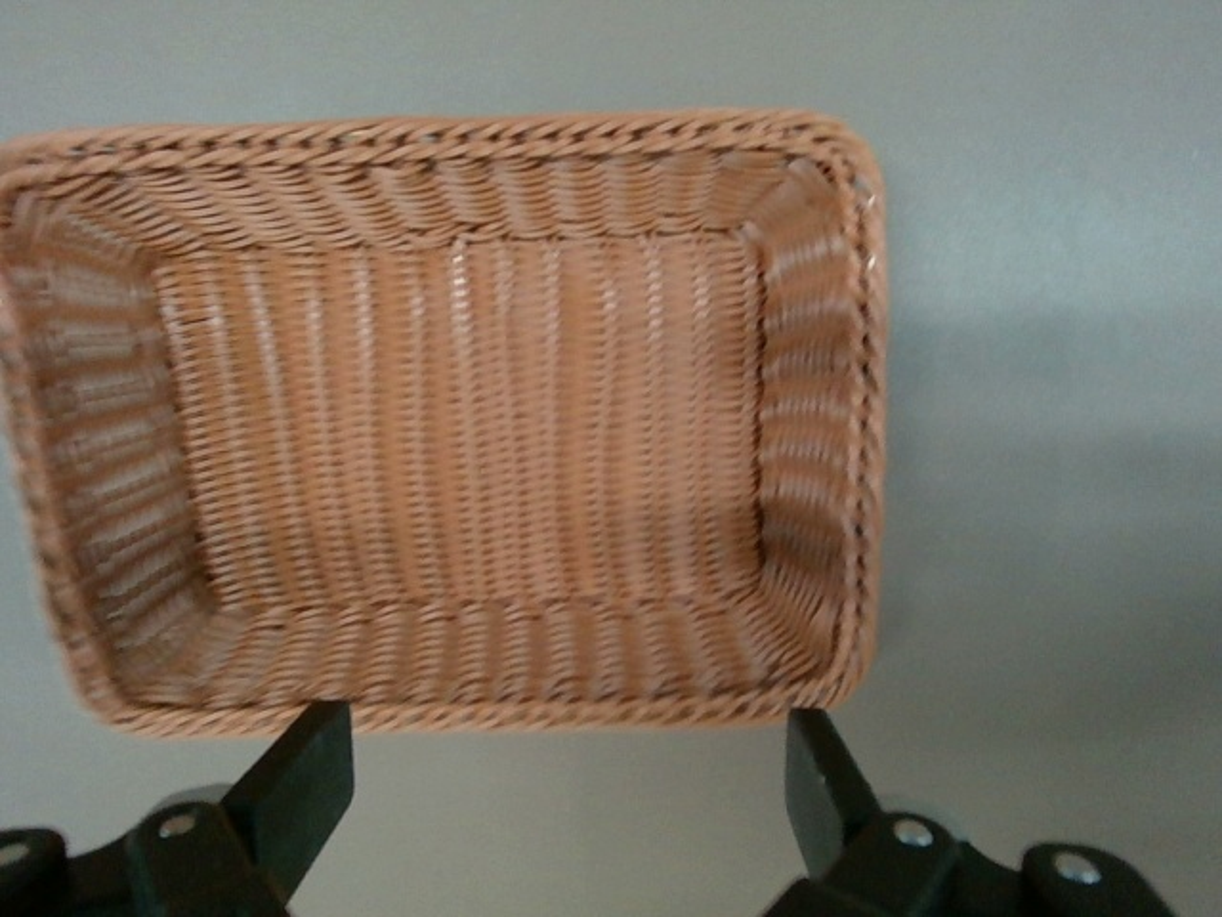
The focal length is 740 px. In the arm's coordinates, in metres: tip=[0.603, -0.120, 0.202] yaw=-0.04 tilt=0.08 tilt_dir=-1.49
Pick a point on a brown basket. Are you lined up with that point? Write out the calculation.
Brown basket: at (440, 425)
Spot straight below the gripper: (591, 525)
Offset right in the image ≈ -0.070 m
Offset up in the image ≈ 0.050 m
Image right, in the arm's axes = (cos(yaw), sin(yaw)) = (cos(-0.04), sin(-0.04)) = (0.999, -0.040)
Image up, in the arm's axes = (-sin(yaw), cos(yaw)) = (0.040, 0.999)
Move = offset right × image right + offset up × image up = -0.070 × (0.999, -0.040) + 0.050 × (0.040, 0.999) = (-0.068, 0.053) m
Target = tip + move = (0.603, -0.120) + (-0.068, 0.053) = (0.535, -0.067) m
Length of the move = √((-0.068)² + 0.053²) = 0.086 m
Lined up (within 0.02 m)? 0.086 ≥ 0.02, so no
